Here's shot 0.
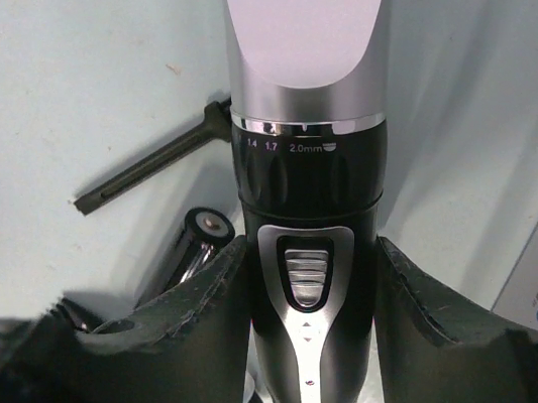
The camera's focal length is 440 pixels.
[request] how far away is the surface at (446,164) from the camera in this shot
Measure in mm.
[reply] Depth: 137mm.
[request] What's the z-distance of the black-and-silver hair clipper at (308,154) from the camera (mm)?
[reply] The camera is 101mm from the black-and-silver hair clipper at (308,154).
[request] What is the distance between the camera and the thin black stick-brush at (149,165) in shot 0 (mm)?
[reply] Maybe 151mm.
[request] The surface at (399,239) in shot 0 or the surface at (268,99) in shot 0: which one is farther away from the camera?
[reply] It would be the surface at (399,239) in shot 0.
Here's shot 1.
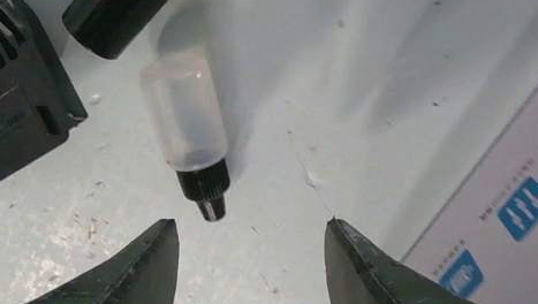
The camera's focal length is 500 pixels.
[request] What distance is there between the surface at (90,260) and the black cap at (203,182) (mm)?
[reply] My estimate is 65mm.
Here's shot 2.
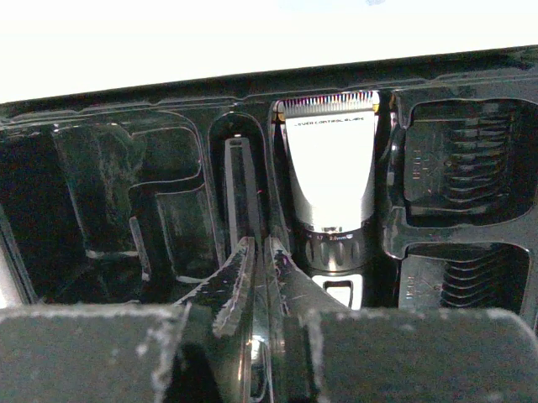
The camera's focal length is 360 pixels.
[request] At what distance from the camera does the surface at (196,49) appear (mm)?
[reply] Depth: 130mm.
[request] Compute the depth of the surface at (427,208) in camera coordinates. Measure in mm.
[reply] I'd say 155mm.
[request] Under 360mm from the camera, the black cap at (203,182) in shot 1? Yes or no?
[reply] yes
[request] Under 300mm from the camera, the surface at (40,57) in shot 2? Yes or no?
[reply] yes
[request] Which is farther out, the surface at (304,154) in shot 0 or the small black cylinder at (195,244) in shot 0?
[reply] The small black cylinder at (195,244) in shot 0 is further away.
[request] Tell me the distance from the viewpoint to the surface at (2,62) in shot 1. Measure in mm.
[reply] Estimated at 139mm.
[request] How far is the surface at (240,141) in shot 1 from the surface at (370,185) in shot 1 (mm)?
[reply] Somewhere around 49mm.
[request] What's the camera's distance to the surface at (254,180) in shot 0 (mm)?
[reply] 109mm.
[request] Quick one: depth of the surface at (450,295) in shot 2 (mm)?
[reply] Approximately 168mm.
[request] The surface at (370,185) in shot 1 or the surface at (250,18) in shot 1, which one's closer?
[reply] That would be the surface at (250,18) in shot 1.
